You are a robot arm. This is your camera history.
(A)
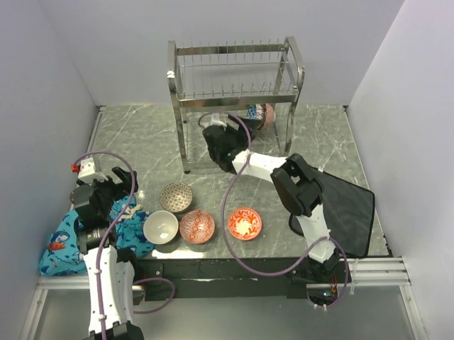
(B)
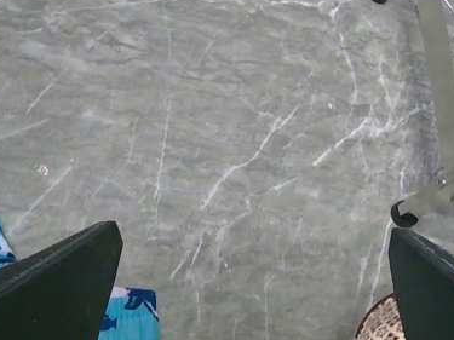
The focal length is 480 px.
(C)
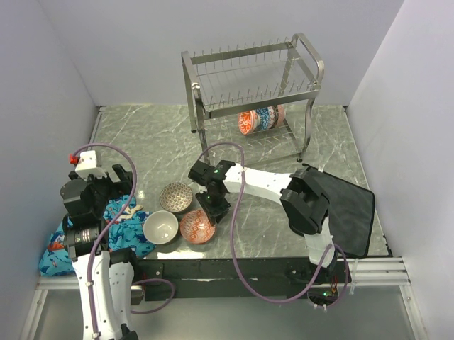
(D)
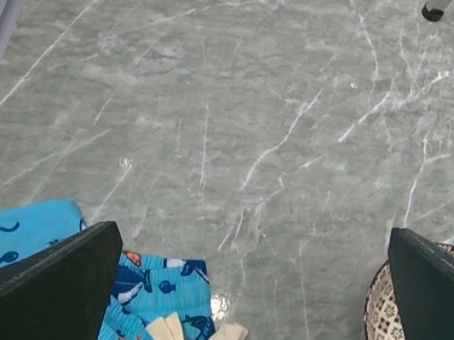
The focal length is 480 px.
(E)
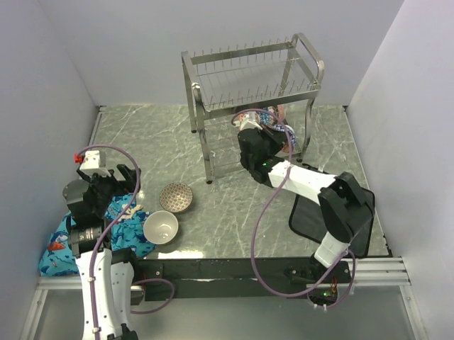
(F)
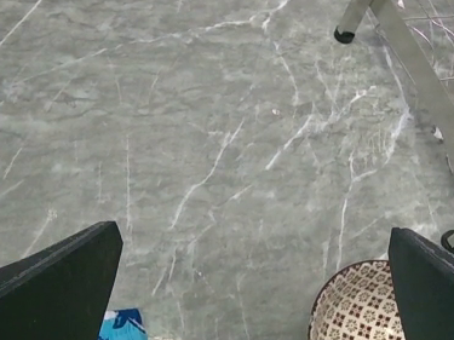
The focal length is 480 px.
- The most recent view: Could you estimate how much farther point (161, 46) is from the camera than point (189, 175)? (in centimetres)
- 6.8 cm
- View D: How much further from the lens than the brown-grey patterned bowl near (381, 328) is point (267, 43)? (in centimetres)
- 17.1 cm
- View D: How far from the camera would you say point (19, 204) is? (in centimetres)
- 38.6 cm
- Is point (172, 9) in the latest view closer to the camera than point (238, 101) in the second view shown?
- no
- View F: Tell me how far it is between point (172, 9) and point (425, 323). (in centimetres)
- 46.8 cm
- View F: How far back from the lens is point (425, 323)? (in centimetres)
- 10.9 cm
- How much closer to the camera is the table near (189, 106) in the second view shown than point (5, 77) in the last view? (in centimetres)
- 6.1 cm
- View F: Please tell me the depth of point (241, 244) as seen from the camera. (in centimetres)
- 39.4 cm
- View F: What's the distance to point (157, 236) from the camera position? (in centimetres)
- 38.8 cm
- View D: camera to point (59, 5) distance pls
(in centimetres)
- 47.2 cm
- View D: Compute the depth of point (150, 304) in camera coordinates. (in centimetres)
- 34.7 cm
